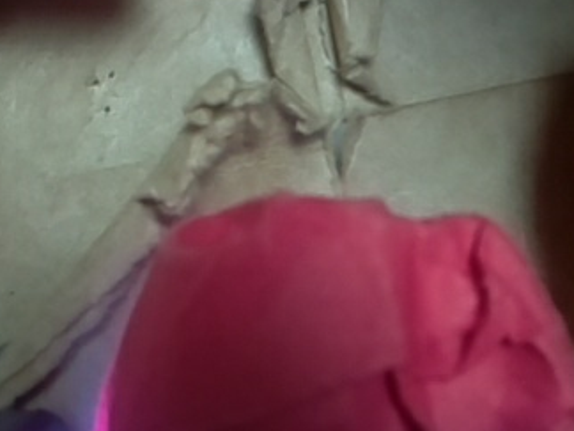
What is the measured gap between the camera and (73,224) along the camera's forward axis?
69 millimetres

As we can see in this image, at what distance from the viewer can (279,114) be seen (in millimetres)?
75

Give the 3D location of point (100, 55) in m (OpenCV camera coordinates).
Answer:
(-0.023, -0.020, 0.071)

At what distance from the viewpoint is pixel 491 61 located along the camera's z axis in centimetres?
8.4

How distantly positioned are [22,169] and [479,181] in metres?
0.060

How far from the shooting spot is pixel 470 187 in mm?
83

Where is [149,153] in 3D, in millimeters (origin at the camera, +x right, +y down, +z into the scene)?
(-17, -8, 72)

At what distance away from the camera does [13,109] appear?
0.068 metres

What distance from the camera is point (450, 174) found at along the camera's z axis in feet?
0.269

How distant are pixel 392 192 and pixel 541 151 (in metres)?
0.024

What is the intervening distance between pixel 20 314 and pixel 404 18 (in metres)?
0.063

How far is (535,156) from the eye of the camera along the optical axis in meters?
0.085

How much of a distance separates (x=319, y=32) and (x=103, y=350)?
4.9cm

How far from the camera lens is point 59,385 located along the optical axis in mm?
66

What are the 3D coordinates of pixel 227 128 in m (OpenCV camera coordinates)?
(-0.007, -0.011, 0.073)

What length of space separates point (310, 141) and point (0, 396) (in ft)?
0.161

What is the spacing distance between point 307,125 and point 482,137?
1.01 inches

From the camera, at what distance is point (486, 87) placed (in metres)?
0.083
